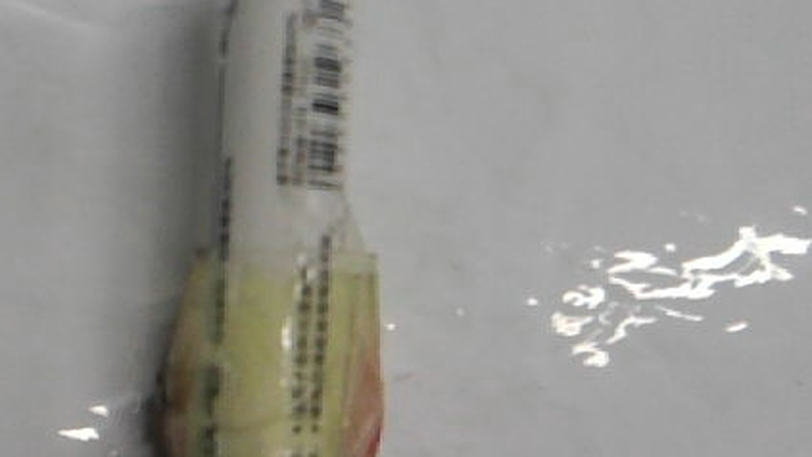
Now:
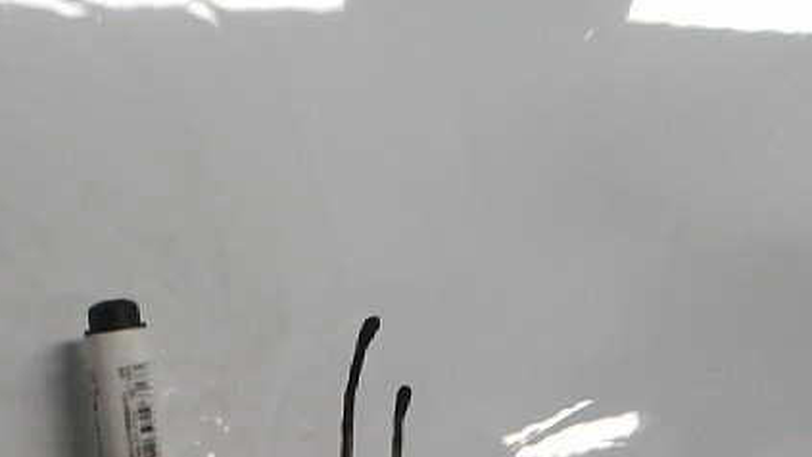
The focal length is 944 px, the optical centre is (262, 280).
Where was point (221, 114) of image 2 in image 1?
out of view
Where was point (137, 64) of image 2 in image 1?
out of view
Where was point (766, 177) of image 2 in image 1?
out of view
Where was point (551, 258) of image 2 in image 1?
out of view
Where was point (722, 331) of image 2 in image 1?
out of view
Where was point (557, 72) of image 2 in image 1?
out of view
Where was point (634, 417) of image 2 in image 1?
out of view
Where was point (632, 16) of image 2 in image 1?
out of view
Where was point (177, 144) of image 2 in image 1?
out of view
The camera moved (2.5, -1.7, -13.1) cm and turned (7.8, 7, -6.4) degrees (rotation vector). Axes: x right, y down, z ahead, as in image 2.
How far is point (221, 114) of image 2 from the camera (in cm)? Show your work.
In image 1: out of view, so can't triangulate
Depth by eye ≈ 27.5 cm
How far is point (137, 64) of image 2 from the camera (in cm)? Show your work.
In image 1: out of view, so can't triangulate
Depth by eye ≈ 26.5 cm
